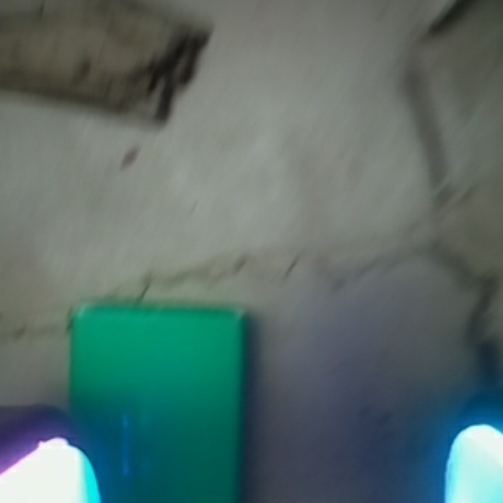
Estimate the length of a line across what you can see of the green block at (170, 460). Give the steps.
True span ≈ 2.5 cm
Endpoints: (93, 458), (238, 462)
Span in pixels = √((238 - 93)² + (462 - 458)²) = 145 px
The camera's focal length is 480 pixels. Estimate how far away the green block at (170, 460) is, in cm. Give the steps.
Distance = focal length · true span / span in pixels = 480 · 2.5 / 145 = 8.3 cm
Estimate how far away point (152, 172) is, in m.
0.09
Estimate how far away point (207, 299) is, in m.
0.09
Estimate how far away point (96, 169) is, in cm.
9.3
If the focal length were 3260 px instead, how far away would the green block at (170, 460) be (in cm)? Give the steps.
Distance = focal length · true span / span in pixels = 3260 · 2.5 / 145 = 56.2 cm
